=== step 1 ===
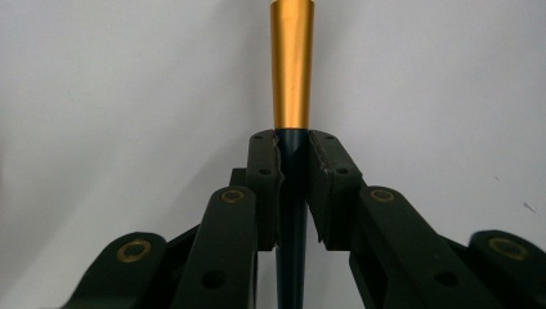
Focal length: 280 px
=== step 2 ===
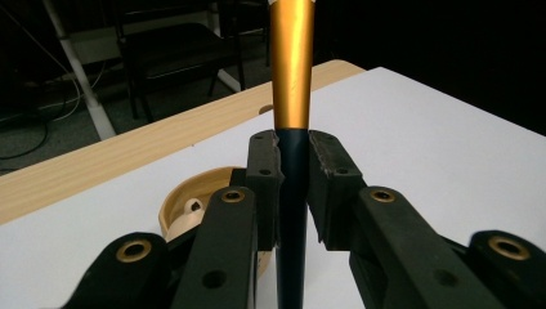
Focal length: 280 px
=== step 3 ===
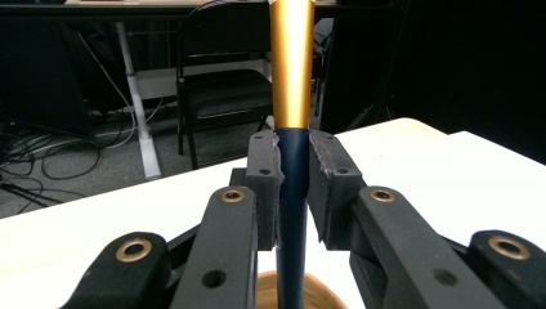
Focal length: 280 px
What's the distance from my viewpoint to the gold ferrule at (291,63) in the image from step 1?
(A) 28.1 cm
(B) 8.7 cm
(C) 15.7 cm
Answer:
B
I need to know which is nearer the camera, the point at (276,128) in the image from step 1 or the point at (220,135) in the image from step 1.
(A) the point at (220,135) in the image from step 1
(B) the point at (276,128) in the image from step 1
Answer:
B
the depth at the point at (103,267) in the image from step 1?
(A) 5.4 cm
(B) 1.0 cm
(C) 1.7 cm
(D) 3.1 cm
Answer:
A
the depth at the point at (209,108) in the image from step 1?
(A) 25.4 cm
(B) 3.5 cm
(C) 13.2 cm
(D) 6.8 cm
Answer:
C
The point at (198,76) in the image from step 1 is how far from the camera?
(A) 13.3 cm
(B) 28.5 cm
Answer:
A
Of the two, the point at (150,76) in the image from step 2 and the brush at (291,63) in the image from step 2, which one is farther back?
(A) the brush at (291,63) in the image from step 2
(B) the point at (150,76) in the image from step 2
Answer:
B
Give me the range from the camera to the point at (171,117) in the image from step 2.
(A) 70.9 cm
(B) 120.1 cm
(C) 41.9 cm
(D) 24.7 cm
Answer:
C
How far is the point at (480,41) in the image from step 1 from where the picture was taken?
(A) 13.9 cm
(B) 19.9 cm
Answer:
A
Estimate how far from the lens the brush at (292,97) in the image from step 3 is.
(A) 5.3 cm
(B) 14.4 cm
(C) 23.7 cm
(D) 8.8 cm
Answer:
D
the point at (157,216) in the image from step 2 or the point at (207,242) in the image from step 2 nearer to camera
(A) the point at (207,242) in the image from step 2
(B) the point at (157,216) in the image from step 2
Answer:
A
